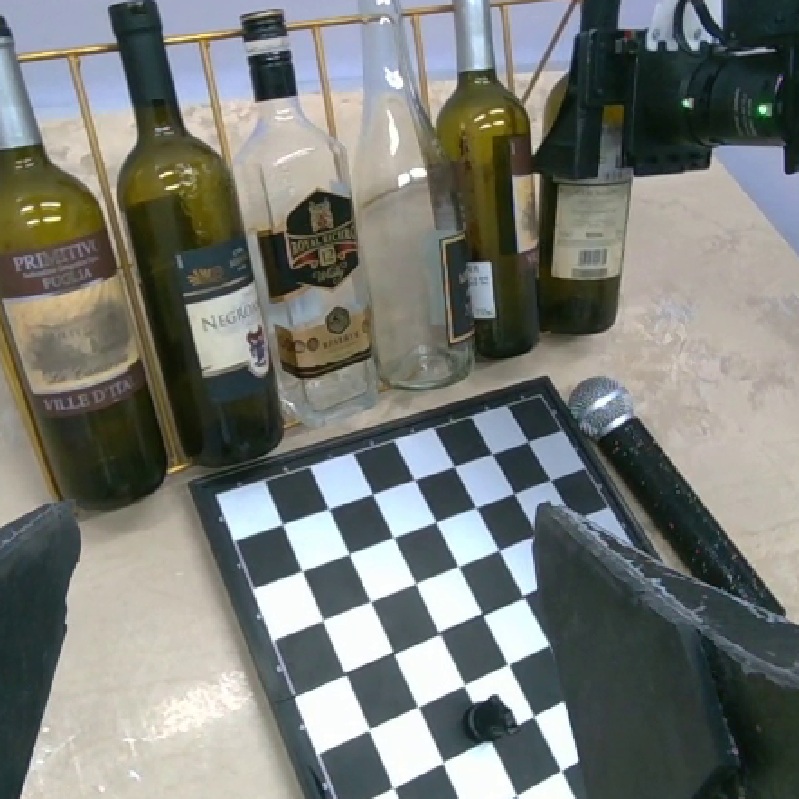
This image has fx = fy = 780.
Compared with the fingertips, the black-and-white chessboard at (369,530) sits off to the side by 1.0 inches to the right.
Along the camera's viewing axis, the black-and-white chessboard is 21.5 inches out.
